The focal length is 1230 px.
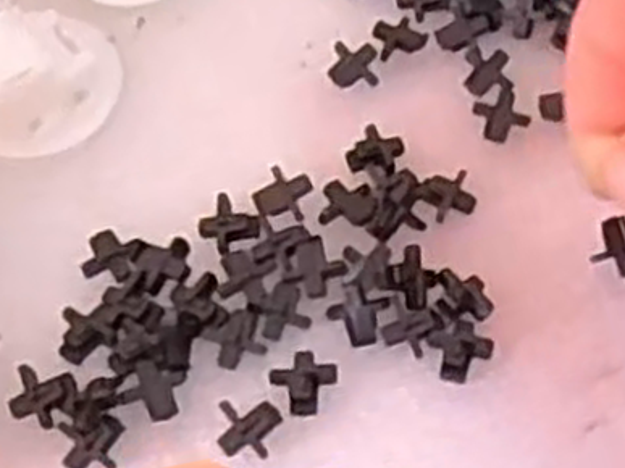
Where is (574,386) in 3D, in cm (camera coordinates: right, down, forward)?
(4.4, 2.6, 20.4)

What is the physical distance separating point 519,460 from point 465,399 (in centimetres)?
1.4

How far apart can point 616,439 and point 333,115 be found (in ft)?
0.261

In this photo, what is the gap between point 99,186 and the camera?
230 mm

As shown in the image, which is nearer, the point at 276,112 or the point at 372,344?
the point at 372,344

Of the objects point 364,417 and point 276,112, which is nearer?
point 364,417

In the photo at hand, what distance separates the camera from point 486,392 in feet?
0.670

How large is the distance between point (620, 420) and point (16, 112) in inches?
4.83

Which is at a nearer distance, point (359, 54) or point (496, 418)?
point (496, 418)

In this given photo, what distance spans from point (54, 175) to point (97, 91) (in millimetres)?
19

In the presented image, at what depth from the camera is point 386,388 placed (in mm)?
206

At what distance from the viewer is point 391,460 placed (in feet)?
0.658

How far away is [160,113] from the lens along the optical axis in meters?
0.237

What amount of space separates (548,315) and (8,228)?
97mm

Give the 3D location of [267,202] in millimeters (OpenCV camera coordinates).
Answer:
(-8, -6, 223)

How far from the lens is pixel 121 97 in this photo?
0.239m

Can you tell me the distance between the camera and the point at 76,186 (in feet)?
0.757

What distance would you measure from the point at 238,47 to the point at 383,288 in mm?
63

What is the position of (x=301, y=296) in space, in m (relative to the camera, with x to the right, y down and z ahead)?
(-0.002, 0.011, 0.213)

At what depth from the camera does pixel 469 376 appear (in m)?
0.205

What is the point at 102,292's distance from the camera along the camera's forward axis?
216 mm
